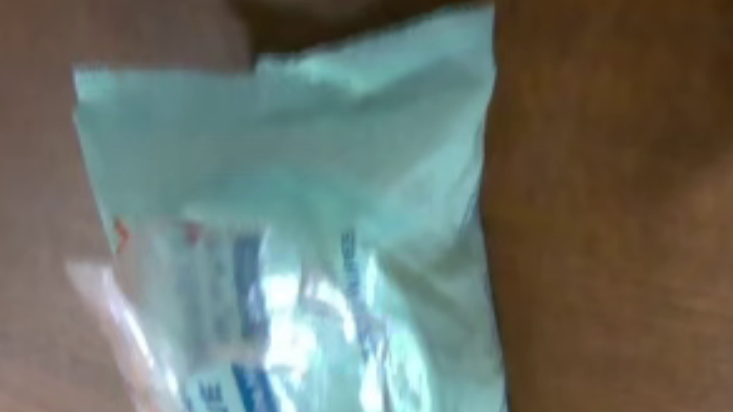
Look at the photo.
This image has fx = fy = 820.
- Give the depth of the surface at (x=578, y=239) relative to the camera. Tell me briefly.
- I'd estimate 139mm.
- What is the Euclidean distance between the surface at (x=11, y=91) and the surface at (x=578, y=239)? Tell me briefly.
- I'd say 147mm.
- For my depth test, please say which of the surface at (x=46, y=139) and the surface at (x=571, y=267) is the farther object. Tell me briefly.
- The surface at (x=46, y=139), it's more distant.
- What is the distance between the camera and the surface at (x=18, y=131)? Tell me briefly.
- Around 214mm.
